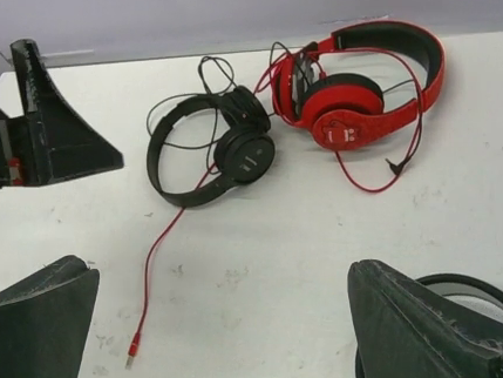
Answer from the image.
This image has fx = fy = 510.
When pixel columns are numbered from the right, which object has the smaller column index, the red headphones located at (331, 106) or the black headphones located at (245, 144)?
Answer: the red headphones
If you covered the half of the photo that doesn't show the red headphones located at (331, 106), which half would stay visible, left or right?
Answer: right
